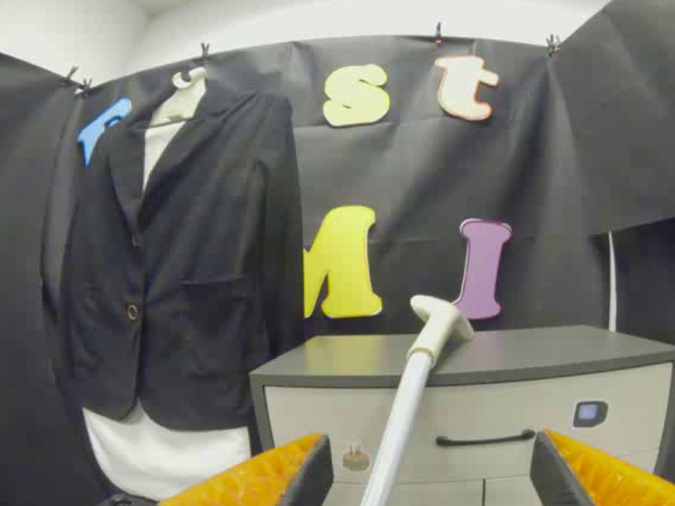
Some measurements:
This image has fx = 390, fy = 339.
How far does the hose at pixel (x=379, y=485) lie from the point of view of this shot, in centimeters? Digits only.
27.2
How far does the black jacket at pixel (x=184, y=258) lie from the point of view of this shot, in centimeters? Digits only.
53.9
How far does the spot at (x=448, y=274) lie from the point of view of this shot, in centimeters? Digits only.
99.5
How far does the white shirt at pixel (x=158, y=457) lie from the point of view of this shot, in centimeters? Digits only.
44.9
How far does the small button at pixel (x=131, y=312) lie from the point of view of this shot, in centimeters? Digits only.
51.6
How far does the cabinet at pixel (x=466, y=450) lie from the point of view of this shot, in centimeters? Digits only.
35.2
